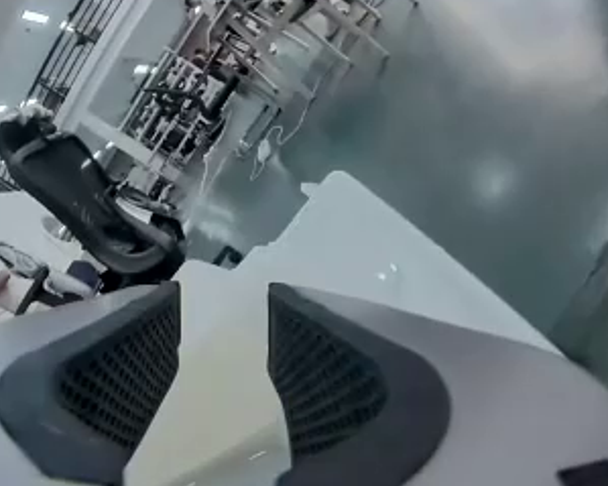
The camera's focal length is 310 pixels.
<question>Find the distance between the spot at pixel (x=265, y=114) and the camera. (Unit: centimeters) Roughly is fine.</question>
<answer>247 centimeters</answer>
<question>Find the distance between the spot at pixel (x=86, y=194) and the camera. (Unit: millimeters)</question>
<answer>993 millimeters</answer>
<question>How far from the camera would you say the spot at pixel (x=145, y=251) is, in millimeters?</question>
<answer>1053 millimeters</answer>
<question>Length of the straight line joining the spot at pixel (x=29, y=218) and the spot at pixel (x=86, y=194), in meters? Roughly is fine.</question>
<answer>3.48 meters</answer>
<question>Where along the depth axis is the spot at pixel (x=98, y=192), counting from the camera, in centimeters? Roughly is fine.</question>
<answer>109 centimeters</answer>
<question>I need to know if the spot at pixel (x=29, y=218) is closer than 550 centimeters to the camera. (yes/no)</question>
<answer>Yes</answer>
